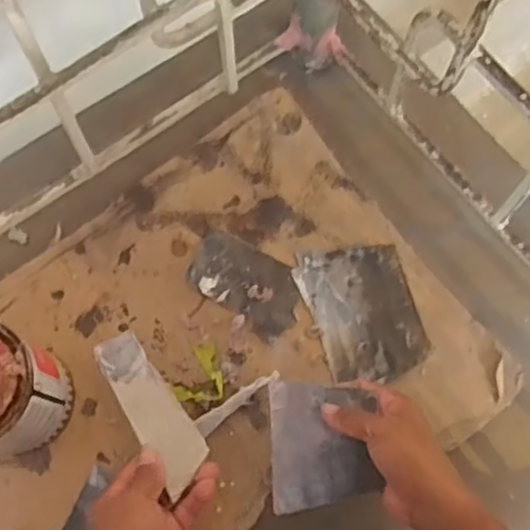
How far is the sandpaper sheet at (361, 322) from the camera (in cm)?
66.2
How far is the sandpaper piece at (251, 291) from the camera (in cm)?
66.6
